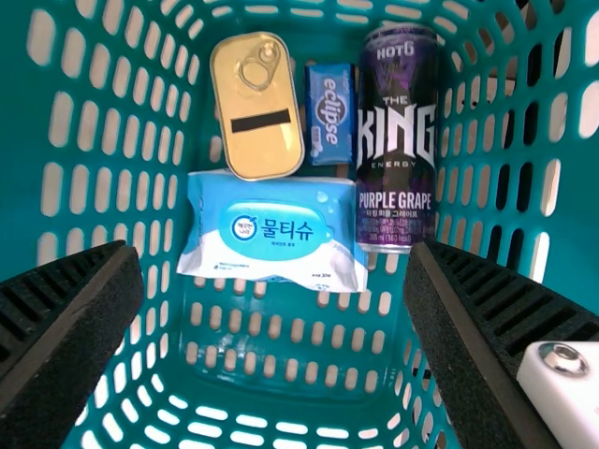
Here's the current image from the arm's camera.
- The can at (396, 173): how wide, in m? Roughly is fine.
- 0.05 m
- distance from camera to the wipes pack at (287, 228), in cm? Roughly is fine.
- 27 cm
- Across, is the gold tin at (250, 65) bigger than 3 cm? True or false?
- True
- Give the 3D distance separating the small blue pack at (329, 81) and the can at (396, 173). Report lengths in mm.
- 93 mm
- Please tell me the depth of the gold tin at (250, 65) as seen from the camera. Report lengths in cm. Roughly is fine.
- 26 cm
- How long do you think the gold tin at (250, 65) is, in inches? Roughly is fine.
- 4 in
